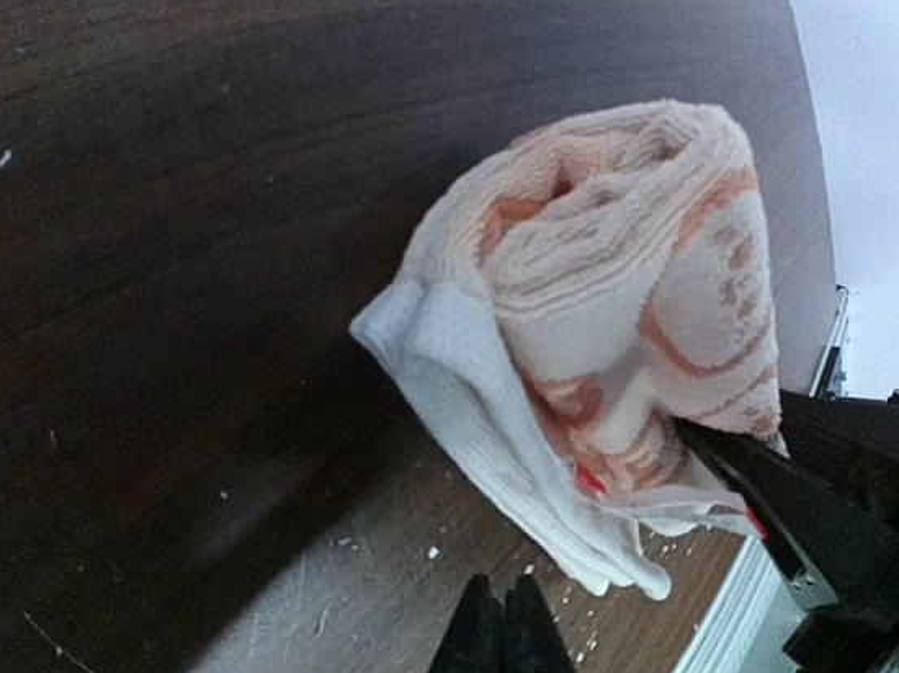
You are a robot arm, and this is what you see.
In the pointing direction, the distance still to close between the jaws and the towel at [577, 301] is 3.1 cm.
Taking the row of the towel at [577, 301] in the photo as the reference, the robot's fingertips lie below it.
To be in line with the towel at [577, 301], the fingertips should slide 1.4 cm to the right.
